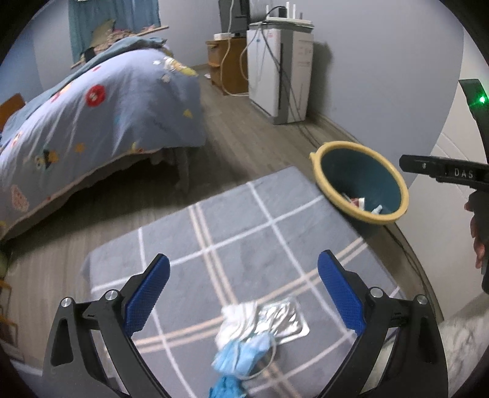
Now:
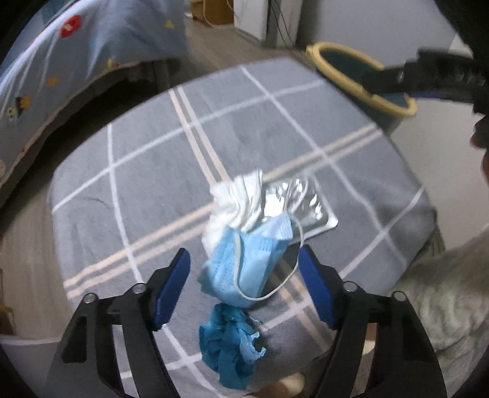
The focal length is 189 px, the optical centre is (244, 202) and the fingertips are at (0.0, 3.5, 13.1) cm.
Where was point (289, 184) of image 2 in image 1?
[276, 308]
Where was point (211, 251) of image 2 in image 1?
[221, 348]
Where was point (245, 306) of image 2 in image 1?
[238, 380]
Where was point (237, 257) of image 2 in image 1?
[236, 356]
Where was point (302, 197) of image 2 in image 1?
[283, 317]
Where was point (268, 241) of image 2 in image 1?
[253, 350]
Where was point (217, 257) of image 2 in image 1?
[224, 354]
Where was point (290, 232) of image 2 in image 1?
[268, 346]
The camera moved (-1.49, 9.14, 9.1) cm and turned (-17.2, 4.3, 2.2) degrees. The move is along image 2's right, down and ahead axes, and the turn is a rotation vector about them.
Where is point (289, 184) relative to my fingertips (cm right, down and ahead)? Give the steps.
Same point in image 1: (276, 308)
Lens distortion: too large to triangulate
Depth ~ 18.6 cm
Right of the camera = (x - centre x) * depth / focal length = (289 - 244) * 18.6 / 189 = 4.4 cm
Down from the camera = (y - centre y) * depth / focal length = (184 - 202) * 18.6 / 189 = -1.8 cm
Offset = (right, down, depth) - fingertips = (4.4, -1.8, 18.6) - (0.0, 3.5, 13.1) = (4.4, -5.3, 5.5) cm
Would the fingertips close on that exact spot? no
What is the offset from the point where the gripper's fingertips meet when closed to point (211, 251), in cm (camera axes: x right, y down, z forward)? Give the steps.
Same point in image 1: (221, 348)
Lens distortion: too large to triangulate
Depth ~ 15.9 cm
Right of the camera ~ -2.9 cm
Down from the camera ~ 4.3 cm
Offset = (right, down, depth) - fingertips = (-2.9, 4.3, 15.9) - (0.0, 3.5, 13.1) = (-2.9, 0.8, 2.8) cm
Would the fingertips close on that exact spot? no
